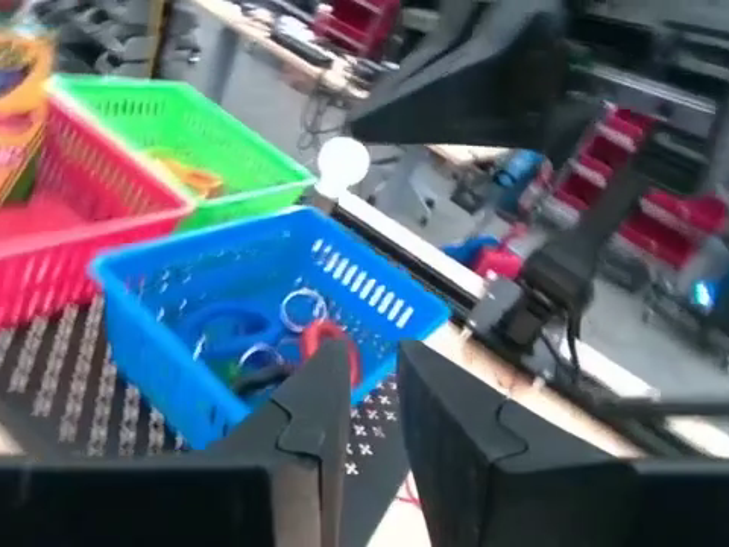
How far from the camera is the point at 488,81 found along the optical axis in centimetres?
19.2

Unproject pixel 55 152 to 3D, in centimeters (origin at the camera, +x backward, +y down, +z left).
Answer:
(-28.9, -7.4, 19.1)

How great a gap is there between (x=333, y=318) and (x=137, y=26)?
2.86 meters

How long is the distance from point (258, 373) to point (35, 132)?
7.26 inches

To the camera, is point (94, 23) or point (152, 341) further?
point (94, 23)

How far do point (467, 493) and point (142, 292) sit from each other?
190 mm

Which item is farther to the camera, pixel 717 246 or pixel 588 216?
pixel 717 246

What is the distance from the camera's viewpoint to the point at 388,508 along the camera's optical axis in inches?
8.94

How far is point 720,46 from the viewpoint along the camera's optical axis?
15.4 cm

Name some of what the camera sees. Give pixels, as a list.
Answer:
- blue basket (146, 289)

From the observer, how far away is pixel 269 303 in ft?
0.98

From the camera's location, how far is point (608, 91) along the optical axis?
18.5 centimetres

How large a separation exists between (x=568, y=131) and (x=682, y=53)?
0.150ft

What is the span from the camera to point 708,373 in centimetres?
318.1

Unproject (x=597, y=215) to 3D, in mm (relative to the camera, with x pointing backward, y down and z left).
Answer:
(-572, -66, -262)

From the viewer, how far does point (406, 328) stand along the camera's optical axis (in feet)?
0.94

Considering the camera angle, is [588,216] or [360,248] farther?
[588,216]

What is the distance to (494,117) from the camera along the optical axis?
0.666 feet
